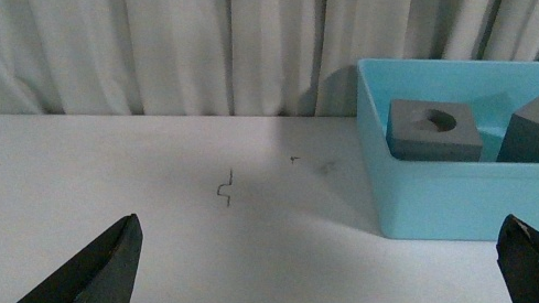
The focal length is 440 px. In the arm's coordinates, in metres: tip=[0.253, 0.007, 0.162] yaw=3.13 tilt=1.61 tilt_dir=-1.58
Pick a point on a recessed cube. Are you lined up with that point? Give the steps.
Recessed cube: at (429, 131)
Going straight down, the gripper lands: below the image
Error right in the image: about 0.164 m
Error up in the image: about 0.331 m
Image right, in the arm's axes = (cos(yaw), sin(yaw)) = (cos(3.13), sin(3.13)) = (-1.000, 0.012)
Image up, in the arm's axes = (-sin(yaw), cos(yaw)) = (-0.012, -1.000)
Move = error right * image right + error up * image up = 0.164 * (-1.000, 0.012) + 0.331 * (-0.012, -1.000) = (-0.168, -0.329) m
New position = tip + move = (0.253, 0.007) + (-0.168, -0.329) = (0.085, -0.322) m
Distance to move = sqrt((-0.168)^2 + (-0.329)^2) = 0.369 m
Lined up (within 0.02 m)? 0.369 >= 0.02, so no
